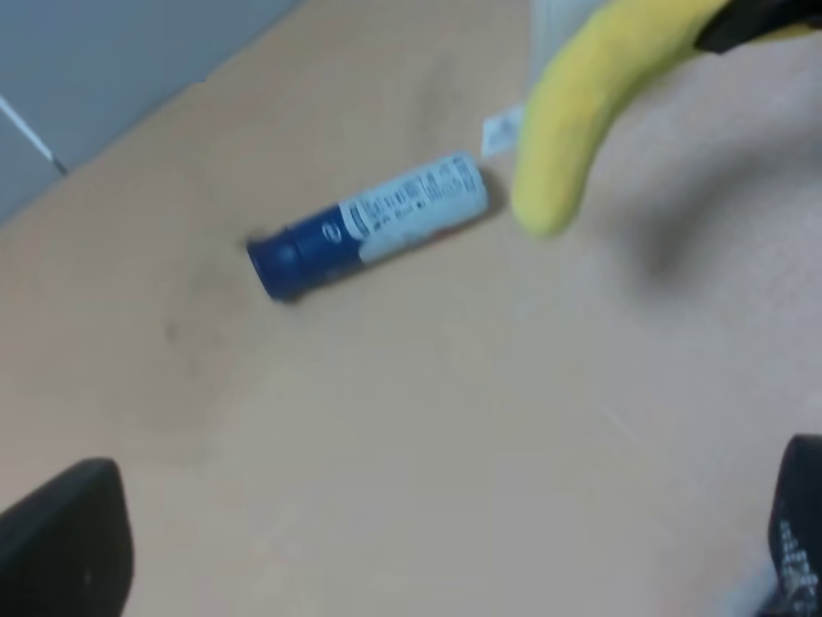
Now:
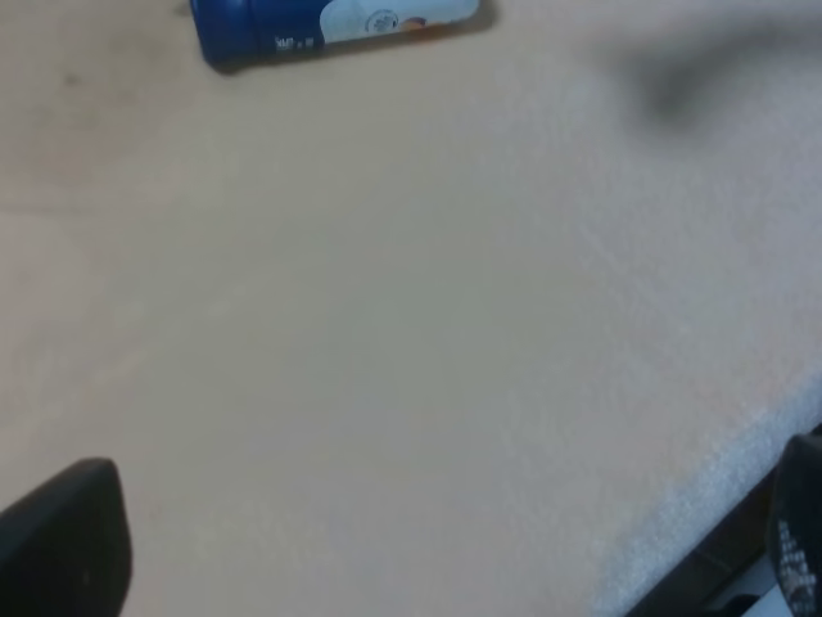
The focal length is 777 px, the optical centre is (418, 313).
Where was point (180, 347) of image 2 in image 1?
[299, 567]
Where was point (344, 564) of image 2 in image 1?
out of view
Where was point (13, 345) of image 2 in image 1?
[179, 582]
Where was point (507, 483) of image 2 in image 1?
out of view
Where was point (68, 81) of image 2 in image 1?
[169, 331]
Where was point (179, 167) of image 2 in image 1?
[269, 400]
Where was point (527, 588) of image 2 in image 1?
out of view
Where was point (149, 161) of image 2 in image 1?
[246, 398]
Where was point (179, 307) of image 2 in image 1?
[292, 531]
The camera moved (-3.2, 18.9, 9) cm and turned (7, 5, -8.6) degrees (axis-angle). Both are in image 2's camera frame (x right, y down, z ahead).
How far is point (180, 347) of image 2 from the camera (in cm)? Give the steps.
Match in image 1: (299, 567)
Lens distortion: small
Without the rotation = (299, 567) rotated by (-7, -5, 8.6) degrees = (174, 655)
Parallax in y = 655 - 347 = 308 px
Pixels from centre = 655 - 313 = 342 px
Depth = (focal length * move down - pixels from centre * move ahead) / parallax = (777 * 18.9 - 342 * 9) / 308 = (14685.3 - 3078) / 308 = 11607.3 / 308 = 37.7 cm
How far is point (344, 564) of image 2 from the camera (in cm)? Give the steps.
Match in image 1: out of view, so can't triangulate
Depth by eye ≈ 33.3 cm
